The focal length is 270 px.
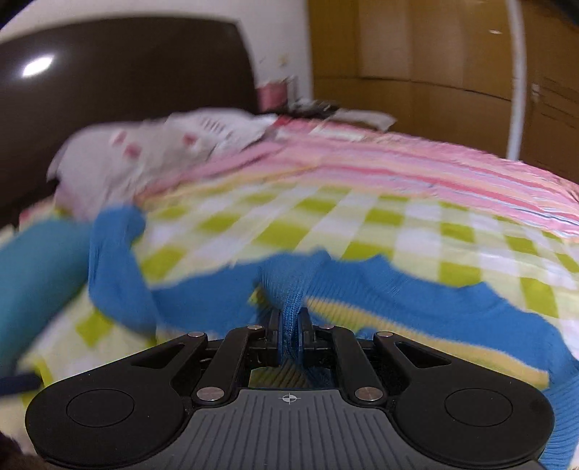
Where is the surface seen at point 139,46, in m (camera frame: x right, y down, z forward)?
(-0.541, -0.732, 0.645)

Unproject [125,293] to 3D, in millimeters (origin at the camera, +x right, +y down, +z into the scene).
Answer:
(-166, 43, 233)

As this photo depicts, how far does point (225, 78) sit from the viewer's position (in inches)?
40.78

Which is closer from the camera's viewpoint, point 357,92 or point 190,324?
point 190,324

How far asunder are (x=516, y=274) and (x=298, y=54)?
211.6 centimetres

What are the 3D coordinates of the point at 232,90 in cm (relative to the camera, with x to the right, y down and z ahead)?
(-27.3, -75.4, 108.9)

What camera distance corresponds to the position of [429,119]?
5.443ft

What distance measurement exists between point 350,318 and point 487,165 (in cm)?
78.1

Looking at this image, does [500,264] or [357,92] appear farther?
[357,92]

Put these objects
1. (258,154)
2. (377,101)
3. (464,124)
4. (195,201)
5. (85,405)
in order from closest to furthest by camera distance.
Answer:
(85,405) → (195,201) → (258,154) → (464,124) → (377,101)

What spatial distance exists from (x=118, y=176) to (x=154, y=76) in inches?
24.36

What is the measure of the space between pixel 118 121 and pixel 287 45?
57.38 inches

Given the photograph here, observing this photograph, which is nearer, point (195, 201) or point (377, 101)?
point (195, 201)

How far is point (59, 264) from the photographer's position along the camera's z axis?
25.0 cm

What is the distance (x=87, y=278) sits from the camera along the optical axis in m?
0.285

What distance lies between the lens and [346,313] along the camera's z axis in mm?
215

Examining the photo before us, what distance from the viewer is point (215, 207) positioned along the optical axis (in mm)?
442

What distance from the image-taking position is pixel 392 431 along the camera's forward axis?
45mm

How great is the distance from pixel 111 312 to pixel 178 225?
0.189 meters

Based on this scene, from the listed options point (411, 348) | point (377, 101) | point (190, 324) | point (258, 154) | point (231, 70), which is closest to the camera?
point (411, 348)

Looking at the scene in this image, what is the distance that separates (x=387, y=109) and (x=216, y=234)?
196.4cm

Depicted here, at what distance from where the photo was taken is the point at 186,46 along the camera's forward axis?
82.3 cm

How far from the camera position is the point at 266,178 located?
583 millimetres
